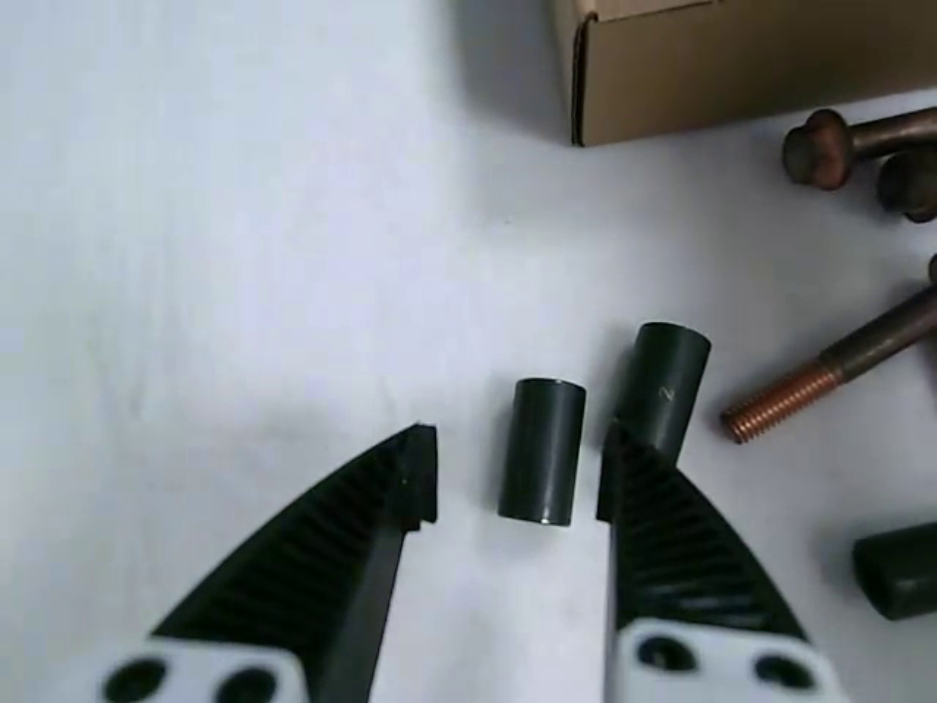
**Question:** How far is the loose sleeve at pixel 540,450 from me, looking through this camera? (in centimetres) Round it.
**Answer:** 15 centimetres, roughly.

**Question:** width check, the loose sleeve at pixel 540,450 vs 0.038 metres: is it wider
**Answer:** No.

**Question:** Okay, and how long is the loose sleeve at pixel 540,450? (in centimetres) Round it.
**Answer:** Somewhere around 3 centimetres.

